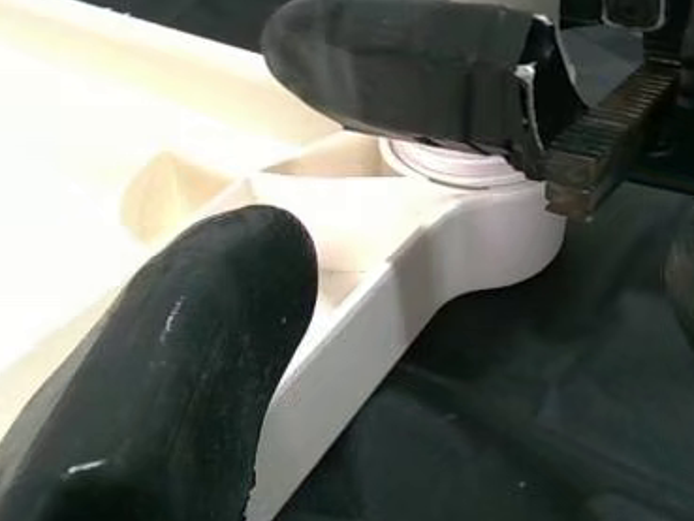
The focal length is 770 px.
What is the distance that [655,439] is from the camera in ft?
0.562

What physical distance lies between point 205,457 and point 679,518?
12.3cm

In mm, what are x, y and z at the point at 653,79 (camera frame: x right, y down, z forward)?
(55, -33, 132)

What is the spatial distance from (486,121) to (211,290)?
0.072m

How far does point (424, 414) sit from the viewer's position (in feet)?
0.605

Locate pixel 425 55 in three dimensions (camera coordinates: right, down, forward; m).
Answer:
(0.014, -0.036, 0.131)

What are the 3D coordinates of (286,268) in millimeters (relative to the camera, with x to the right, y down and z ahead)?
(-7, 1, 92)

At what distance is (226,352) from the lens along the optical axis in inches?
2.90

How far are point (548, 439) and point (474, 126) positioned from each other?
80mm

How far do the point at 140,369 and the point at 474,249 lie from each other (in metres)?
0.134

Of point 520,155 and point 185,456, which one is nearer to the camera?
point 185,456

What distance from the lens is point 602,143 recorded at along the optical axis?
11.8 centimetres

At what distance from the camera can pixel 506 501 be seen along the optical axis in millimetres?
165

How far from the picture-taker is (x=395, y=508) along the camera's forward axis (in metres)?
0.167

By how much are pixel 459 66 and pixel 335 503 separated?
96mm

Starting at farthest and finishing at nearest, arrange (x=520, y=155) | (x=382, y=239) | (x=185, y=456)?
1. (x=382, y=239)
2. (x=520, y=155)
3. (x=185, y=456)

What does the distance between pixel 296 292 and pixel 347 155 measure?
11.0 cm

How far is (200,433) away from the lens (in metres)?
0.068

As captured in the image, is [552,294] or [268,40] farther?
[552,294]

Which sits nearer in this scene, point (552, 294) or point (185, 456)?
point (185, 456)

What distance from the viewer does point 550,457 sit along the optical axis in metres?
0.172

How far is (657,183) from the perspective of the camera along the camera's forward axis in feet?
0.477

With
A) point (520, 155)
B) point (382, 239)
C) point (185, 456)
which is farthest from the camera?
point (382, 239)
